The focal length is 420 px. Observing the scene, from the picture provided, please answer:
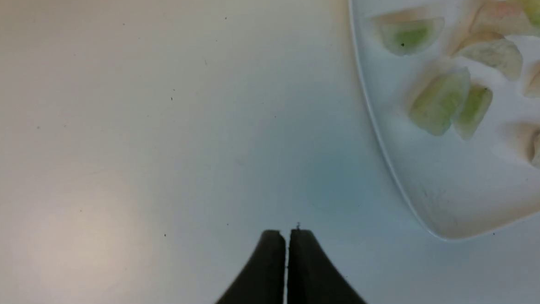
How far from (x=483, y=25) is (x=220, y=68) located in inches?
8.23

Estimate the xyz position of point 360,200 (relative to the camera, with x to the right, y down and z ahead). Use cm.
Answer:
(6.8, 3.7, 31.3)

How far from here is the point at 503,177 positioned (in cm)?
33.7

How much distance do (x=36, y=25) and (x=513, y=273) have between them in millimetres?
400

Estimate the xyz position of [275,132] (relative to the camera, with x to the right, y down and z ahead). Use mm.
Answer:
(4, -14, 301)

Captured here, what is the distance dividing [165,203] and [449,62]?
0.242 m

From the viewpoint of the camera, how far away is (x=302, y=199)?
30.3 cm

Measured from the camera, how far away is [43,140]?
0.888 ft

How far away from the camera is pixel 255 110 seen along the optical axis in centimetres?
29.8

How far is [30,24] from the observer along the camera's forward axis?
0.891ft

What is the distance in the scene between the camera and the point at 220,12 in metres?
0.296

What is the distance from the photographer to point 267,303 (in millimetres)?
77

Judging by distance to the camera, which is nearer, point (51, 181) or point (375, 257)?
point (51, 181)

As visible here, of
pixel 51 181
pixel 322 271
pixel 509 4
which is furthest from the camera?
pixel 509 4

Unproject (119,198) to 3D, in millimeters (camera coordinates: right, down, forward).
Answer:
(-100, 31, 278)

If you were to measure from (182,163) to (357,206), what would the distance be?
0.133m

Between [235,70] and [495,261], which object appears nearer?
[235,70]

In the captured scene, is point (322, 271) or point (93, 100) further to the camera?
point (93, 100)

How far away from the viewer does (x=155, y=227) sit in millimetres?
282

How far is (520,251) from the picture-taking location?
1.119 ft

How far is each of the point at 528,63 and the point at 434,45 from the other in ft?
0.285

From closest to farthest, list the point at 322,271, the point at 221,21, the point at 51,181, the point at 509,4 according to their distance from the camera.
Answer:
the point at 322,271 < the point at 51,181 < the point at 221,21 < the point at 509,4

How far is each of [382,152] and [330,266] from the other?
23.9 cm
